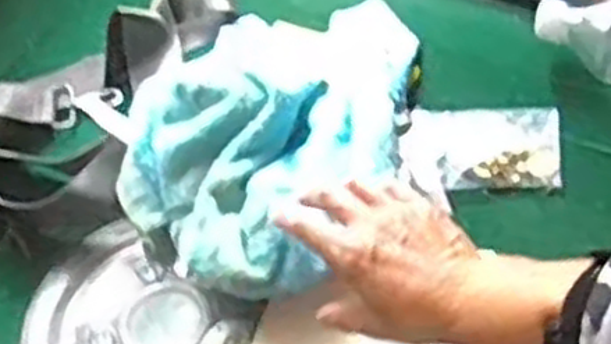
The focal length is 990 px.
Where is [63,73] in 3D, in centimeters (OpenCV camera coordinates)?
(-19.9, -8.1, 85.1)

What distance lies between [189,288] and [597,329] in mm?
354

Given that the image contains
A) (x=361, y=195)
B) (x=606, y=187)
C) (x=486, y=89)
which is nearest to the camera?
(x=361, y=195)

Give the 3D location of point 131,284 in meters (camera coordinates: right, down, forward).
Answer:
(-0.123, 0.080, 0.716)

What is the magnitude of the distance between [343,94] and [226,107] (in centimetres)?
9.0

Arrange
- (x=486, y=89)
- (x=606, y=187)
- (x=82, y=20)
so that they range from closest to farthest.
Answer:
(x=606, y=187) → (x=486, y=89) → (x=82, y=20)

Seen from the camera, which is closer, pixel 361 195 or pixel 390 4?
pixel 361 195

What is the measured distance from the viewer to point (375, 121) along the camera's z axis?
0.705m

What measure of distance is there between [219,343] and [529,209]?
239 millimetres

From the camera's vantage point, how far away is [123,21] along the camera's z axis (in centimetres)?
82.8

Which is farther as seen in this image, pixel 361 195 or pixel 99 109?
pixel 99 109

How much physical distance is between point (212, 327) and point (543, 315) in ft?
0.956

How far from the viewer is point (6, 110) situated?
2.678 ft

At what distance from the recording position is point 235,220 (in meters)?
0.661

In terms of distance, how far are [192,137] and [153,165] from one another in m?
0.036

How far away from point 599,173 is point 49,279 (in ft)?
1.332

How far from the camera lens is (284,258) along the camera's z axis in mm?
641

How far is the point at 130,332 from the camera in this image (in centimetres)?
69.4

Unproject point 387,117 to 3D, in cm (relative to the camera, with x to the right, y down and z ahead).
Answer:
(5.8, -3.9, 70.6)

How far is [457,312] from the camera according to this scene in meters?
0.508

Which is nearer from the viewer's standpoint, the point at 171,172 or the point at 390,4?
the point at 171,172

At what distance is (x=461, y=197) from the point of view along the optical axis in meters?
0.722

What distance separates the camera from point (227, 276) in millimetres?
637
